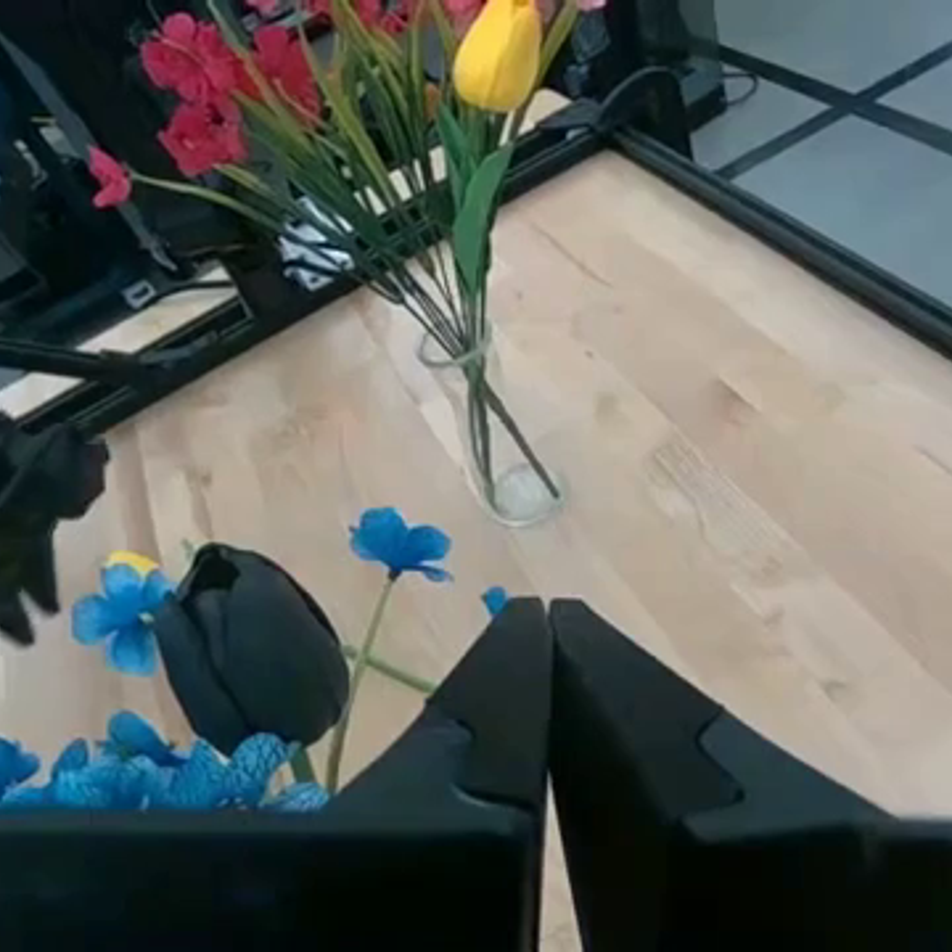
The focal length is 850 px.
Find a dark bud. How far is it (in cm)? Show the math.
Position in the image: (255, 643)
Edges: (201, 550), (291, 741)
Apparent span = sqrt((291 - 201)**2 + (741 - 550)**2) = 211 px
Actual span ~ 4.2 cm
Depth = focal length * actual span / apparent span = 850 * 4.2 / 211 = 16.9 cm
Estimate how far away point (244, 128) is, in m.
0.420
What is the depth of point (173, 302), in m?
0.920
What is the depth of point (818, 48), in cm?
248.9
